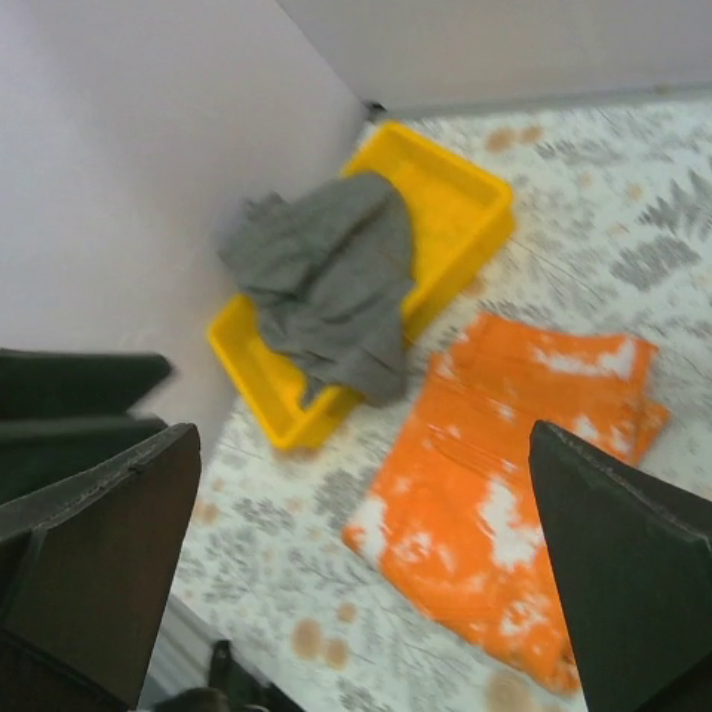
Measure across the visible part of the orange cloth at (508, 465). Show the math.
Real span ≈ 27.3 cm
Edge pixels: (454, 629), (552, 333)
Span in the image = √((552 − 454)² + (629 − 333)²) = 312 px
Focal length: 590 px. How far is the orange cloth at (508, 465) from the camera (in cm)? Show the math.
Distance = focal length × real span / span in the image = 590 × 27.3 / 312 = 51.6 cm
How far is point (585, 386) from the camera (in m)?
0.487
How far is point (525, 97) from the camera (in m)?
0.718
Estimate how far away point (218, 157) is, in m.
0.743
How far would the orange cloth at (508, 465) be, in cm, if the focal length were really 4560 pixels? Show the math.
Distance = focal length × real span / span in the image = 4560 × 27.3 / 312 = 399.0 cm
